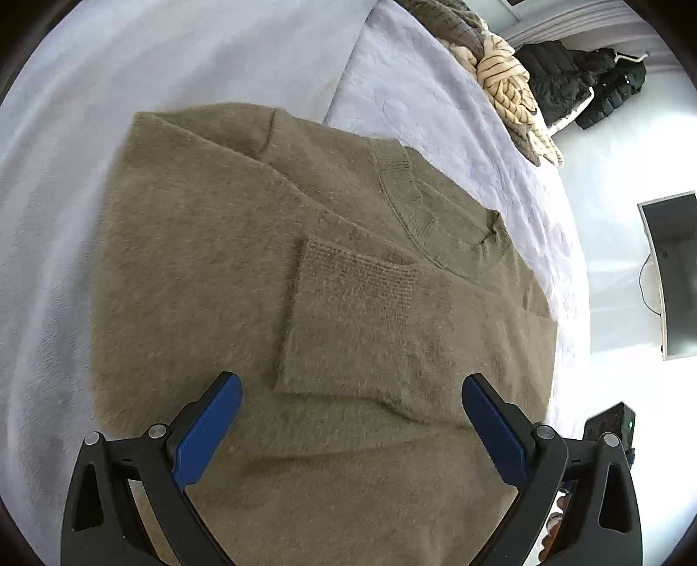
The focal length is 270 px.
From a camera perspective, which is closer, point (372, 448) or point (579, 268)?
point (372, 448)

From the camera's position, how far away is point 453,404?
183 millimetres

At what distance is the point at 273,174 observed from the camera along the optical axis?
0.14 metres

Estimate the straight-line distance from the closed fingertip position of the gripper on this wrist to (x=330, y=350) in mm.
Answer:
16

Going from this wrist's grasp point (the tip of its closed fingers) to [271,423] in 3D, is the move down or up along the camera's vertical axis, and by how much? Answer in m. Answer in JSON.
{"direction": "down", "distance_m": 0.029}

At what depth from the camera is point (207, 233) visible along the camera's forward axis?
0.12 m

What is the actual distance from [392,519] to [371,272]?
0.18 m

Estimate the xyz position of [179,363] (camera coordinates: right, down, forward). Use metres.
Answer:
(-0.078, 0.031, 0.102)

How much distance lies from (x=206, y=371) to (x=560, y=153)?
2.973 ft

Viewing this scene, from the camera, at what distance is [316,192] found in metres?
0.15

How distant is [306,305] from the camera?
5.51 inches

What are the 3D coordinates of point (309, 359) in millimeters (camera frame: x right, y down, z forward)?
(-21, 33, 135)

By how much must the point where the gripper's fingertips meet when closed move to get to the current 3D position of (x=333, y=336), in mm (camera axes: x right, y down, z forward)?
(-9, -12, 14)

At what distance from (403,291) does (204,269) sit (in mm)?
122

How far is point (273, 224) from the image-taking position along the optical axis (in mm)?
136

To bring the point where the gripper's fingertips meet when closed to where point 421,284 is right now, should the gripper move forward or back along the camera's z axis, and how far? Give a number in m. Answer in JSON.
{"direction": "forward", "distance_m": 0.055}

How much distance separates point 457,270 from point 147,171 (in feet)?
0.78

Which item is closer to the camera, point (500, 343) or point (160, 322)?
point (160, 322)

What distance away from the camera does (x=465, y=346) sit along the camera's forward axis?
20.2cm

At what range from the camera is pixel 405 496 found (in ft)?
0.51

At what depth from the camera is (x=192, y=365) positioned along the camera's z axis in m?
0.10

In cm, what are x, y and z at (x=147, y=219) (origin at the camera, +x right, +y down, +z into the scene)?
(-9.6, -3.6, 9.7)

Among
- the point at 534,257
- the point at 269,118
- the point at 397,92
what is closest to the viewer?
the point at 269,118

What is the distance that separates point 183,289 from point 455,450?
0.748 feet

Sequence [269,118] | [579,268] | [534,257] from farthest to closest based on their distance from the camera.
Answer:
[579,268]
[534,257]
[269,118]

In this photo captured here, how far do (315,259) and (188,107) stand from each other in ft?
0.43
